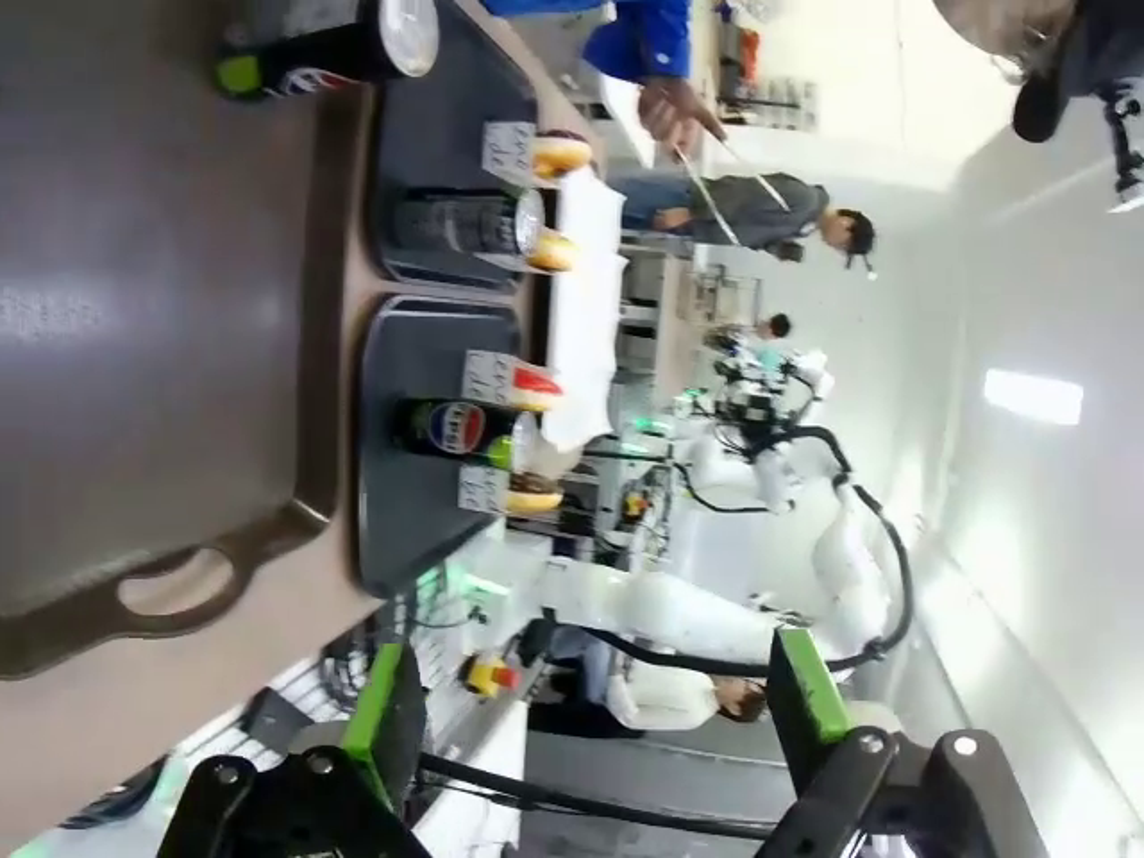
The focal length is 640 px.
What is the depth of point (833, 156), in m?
3.871
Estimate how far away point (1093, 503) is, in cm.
214.1
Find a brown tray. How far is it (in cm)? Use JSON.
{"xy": [172, 233], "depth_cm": 27.4}
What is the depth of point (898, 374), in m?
4.248
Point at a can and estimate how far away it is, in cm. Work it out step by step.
Pixel: (478, 433)
Edges: (457, 459), (468, 401)
Apparent span = sqrt((468 - 457)^2 + (459 - 401)^2) = 59 px
Physical span: about 5.2 cm
Depth = focal length * physical span / apparent span = 640 * 5.2 / 59 = 56.4 cm
